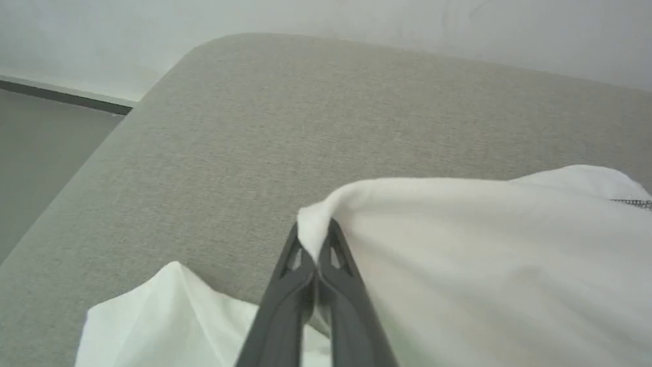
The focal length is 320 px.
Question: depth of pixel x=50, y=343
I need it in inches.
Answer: 7.3 inches.

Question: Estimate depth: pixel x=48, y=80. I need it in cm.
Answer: 97.9 centimetres.

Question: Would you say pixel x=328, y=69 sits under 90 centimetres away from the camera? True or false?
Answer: True.

